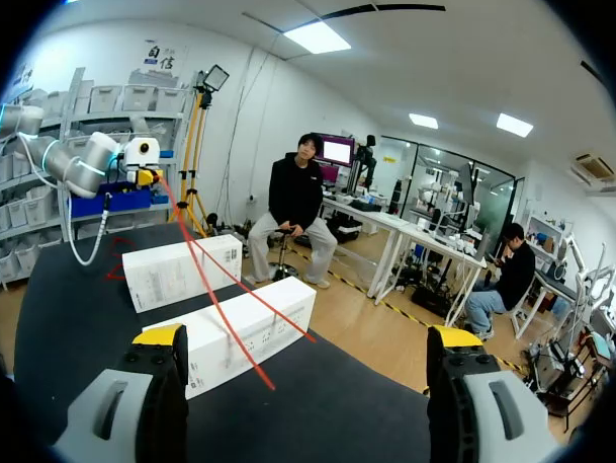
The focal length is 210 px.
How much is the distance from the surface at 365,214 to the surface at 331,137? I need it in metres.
1.11 metres.
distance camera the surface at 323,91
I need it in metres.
3.30 metres.
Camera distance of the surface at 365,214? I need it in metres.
1.84 metres.
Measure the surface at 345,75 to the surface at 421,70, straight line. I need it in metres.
1.31 metres.
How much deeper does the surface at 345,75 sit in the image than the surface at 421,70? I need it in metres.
0.90 metres.
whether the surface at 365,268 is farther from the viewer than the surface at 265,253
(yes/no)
Yes.
